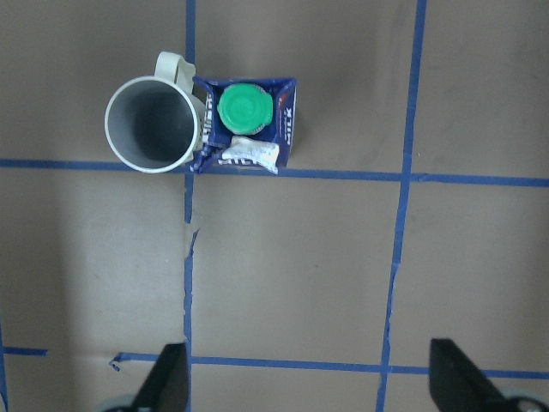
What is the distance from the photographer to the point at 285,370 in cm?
49.9

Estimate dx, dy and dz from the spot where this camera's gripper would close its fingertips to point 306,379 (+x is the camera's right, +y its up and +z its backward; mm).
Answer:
(26, -161, -341)

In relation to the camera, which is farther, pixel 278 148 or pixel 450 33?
pixel 450 33

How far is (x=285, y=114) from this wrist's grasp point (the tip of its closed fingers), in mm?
158

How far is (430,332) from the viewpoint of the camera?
0.49 m

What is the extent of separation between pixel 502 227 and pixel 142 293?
0.43 m

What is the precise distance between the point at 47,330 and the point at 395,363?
0.43 metres

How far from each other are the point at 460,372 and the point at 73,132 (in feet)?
1.49

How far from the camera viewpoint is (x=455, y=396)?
125 mm

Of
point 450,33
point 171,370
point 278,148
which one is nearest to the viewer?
point 171,370

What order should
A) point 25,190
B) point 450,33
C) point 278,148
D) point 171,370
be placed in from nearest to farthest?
point 171,370
point 278,148
point 450,33
point 25,190

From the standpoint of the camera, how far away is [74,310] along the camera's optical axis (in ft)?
1.61

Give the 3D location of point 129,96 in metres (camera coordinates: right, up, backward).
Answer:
(-0.134, 0.100, -0.363)

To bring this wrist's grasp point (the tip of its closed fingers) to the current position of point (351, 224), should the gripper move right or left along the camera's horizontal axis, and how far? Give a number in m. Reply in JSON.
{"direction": "right", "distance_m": 0.075}

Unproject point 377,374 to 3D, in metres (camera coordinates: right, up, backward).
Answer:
(0.126, -0.210, -0.498)

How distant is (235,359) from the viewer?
0.50 metres

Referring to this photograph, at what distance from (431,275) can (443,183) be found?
109 mm

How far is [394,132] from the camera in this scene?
44.3 centimetres

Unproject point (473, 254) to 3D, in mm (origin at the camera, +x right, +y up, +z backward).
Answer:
(230, -57, -467)

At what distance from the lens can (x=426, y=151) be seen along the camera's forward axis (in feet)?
1.46

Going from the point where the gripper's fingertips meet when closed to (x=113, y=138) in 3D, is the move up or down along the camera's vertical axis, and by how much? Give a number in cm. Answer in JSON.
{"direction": "up", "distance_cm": 11.8}

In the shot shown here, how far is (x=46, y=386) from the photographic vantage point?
1.673 ft

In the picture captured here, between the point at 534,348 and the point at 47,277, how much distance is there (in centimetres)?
60.2

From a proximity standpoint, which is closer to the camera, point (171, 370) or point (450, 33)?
point (171, 370)

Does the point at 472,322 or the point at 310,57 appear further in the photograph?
the point at 472,322

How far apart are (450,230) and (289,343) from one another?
9.27 inches

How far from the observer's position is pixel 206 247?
0.47 m
